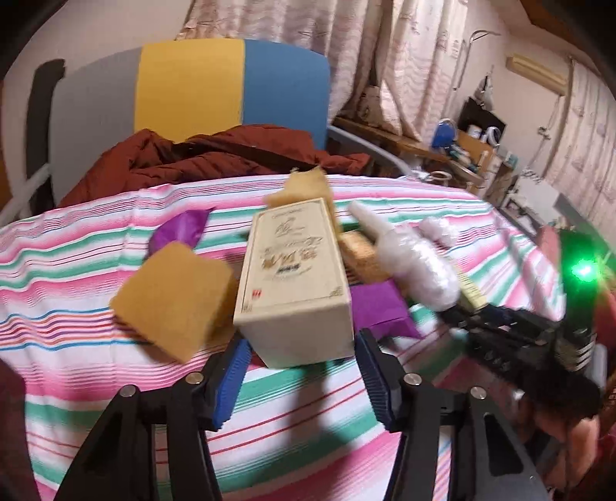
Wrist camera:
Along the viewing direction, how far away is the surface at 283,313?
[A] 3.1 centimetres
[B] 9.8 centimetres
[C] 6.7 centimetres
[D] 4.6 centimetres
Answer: B
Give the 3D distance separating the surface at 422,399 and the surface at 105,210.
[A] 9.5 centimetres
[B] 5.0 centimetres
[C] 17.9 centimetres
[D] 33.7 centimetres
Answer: D
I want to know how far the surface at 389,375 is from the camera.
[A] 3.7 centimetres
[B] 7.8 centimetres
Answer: B
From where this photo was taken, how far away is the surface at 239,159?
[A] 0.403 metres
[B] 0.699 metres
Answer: A
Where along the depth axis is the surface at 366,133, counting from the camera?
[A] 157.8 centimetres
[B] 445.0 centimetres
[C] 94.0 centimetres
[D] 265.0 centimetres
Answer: C
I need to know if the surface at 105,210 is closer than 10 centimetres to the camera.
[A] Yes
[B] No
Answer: B
